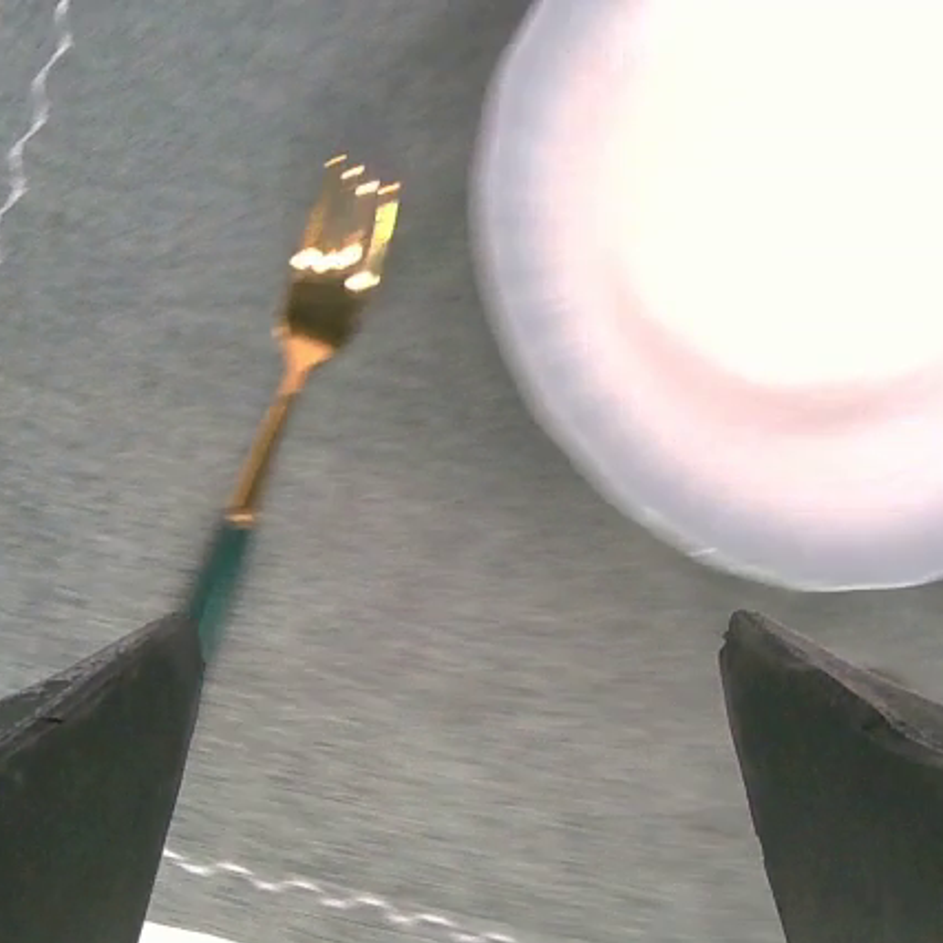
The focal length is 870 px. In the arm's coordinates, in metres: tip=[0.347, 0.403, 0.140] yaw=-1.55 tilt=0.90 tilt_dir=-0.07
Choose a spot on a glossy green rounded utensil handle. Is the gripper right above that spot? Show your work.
Glossy green rounded utensil handle: at (215, 579)
Where the gripper would land: (417, 584)
Offset right in the picture ~ -0.061 m
Offset up in the picture ~ 0.002 m
Picture right, in the arm's axes = (cos(yaw), sin(yaw)) = (cos(-1.55), sin(-1.55)) = (0.021, -1.000)
Picture up, in the arm's axes = (-sin(yaw), cos(yaw)) = (1.000, 0.021)
Move = offset right * picture right + offset up * picture up = -0.061 * (0.021, -1.000) + 0.002 * (1.000, 0.021) = (0.001, 0.061) m
Target = tip + move = (0.347, 0.403) + (0.001, 0.061) = (0.348, 0.464) m
Distance to move = sqrt(0.001**2 + 0.061**2) = 0.061 m
Lined up (within 0.02 m)? 0.061 >= 0.02, so no
